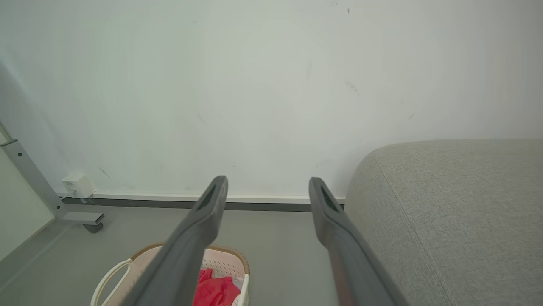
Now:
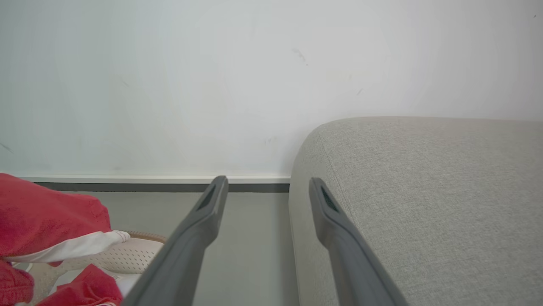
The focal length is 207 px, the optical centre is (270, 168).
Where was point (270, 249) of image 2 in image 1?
[326, 268]
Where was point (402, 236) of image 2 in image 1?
[469, 256]
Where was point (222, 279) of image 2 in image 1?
[281, 294]
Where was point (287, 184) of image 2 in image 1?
[339, 205]
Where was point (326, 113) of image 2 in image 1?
[378, 137]
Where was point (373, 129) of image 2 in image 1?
[431, 154]
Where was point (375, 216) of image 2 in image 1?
[441, 238]
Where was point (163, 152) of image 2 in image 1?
[227, 175]
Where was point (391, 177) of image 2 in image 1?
[454, 200]
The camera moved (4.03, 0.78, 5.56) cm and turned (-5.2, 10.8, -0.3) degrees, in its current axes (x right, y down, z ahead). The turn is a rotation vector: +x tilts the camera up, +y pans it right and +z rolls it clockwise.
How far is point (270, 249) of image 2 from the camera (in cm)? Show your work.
Same point in image 1: (326, 268)
Lens distortion: small
Without the rotation = (326, 268) rotated by (5.2, -10.8, 0.3) degrees = (284, 243)
Parallax in x = 284 - 270 = 14 px
Pixels from centre = 284 - 270 = 14 px
Depth = (focal length × move right - pixels from centre × move ahead) / parallax = (207 × 4.03 - 14 × 5.56) / 14 = (834.21 - 77.84) / 14 = 756.37 / 14 = 54.0 cm
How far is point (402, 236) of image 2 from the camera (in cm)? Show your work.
Same point in image 1: (469, 256)
Lens distortion: too large to triangulate
Estimated depth ≈ 19.6 cm
